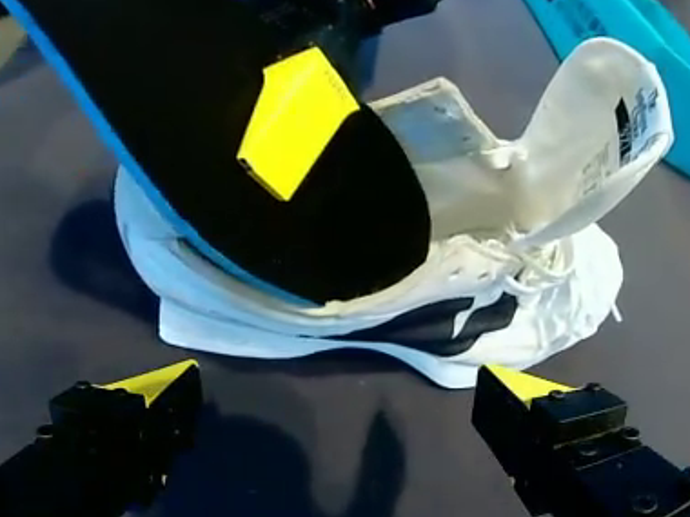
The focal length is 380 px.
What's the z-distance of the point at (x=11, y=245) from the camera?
17.6 centimeters.
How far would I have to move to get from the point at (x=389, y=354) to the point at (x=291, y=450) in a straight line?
7.4 centimeters.
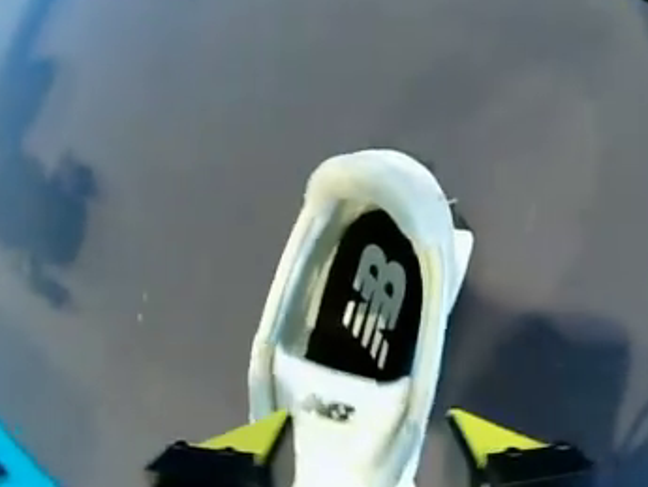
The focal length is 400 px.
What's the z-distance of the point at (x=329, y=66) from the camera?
26.0 centimeters.
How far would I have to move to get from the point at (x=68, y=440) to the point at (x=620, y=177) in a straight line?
51.5 centimeters.
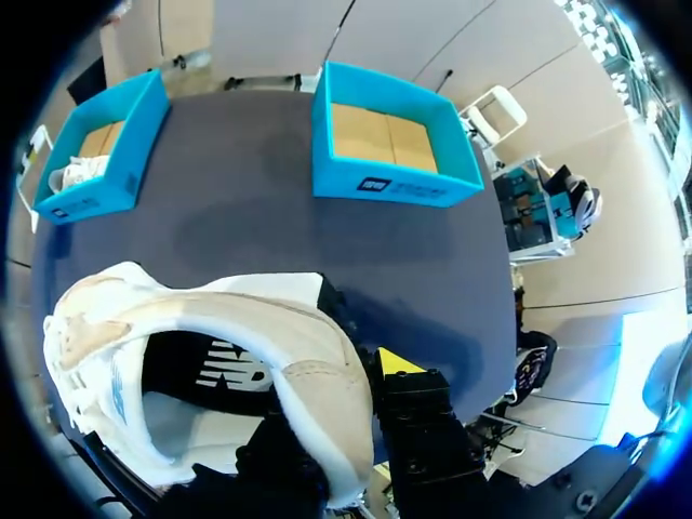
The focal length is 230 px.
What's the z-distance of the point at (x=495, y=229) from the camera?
68.1 centimeters.
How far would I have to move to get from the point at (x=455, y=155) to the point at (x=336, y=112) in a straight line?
33.3 centimeters.
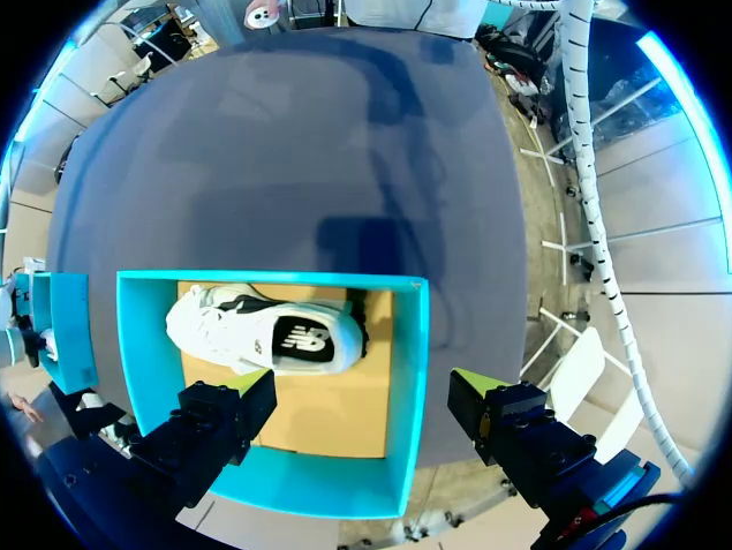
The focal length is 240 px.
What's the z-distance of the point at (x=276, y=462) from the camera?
28.0 centimeters.
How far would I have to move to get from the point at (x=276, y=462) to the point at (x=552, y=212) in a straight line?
178.0 centimeters.
